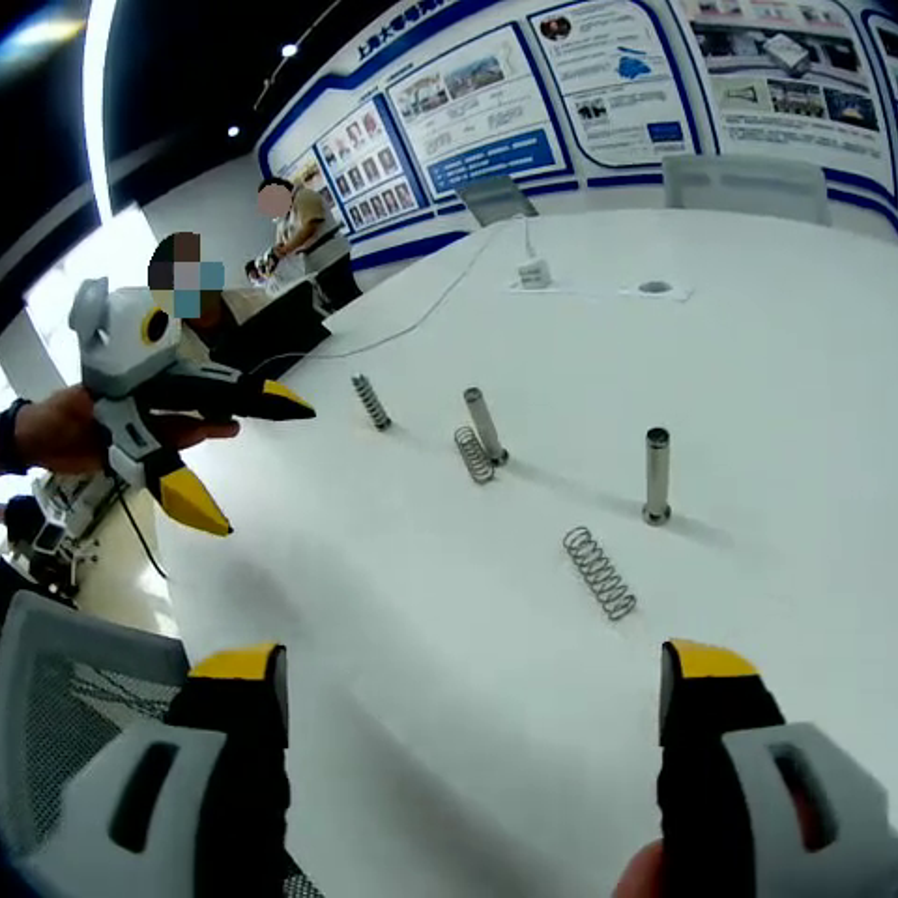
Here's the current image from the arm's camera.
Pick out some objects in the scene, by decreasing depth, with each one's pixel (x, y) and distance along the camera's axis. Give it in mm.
blue white poster: [365, 167], 2494 mm
gray mesh chair: [491, 201], 1717 mm
white power adapter: [534, 274], 480 mm
metal spring: [363, 388], 329 mm
metal spring: [476, 459], 282 mm
metal cylindrical pin: [477, 408], 243 mm
metal spring: [592, 562], 192 mm
metal cylindrical pin: [657, 507], 191 mm

